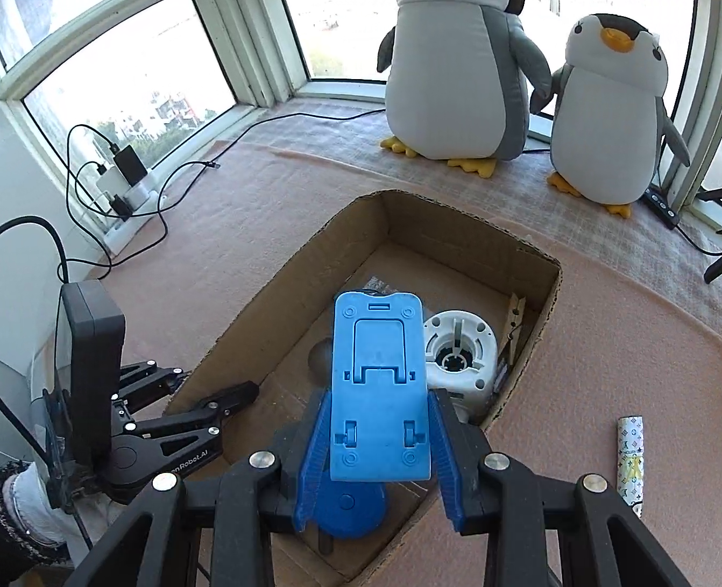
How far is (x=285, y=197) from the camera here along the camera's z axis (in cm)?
39.2

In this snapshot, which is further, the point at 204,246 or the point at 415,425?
the point at 204,246

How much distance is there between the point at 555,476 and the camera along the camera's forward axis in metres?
0.171

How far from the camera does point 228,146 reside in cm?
52.4

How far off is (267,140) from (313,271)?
0.361 metres

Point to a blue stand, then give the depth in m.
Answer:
(377, 380), 0.115 m

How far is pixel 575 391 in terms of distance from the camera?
0.200 metres

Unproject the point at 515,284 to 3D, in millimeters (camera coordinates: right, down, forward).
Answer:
(117, -8, 234)

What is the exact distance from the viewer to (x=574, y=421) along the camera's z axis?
18.9cm

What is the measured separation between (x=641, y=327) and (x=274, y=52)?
708mm

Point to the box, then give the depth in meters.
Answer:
(531,283), 0.219 meters

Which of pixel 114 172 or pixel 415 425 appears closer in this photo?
pixel 415 425

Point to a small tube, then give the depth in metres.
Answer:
[630,452], 0.154 metres

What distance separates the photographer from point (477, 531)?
5.9cm

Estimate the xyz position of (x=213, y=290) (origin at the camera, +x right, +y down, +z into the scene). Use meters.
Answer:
(-0.159, -0.005, 0.334)

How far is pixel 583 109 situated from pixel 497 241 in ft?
0.592

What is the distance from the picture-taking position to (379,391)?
113mm

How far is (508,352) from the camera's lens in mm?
214

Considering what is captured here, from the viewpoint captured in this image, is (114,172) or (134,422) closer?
(134,422)

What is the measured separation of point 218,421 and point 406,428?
0.149 metres
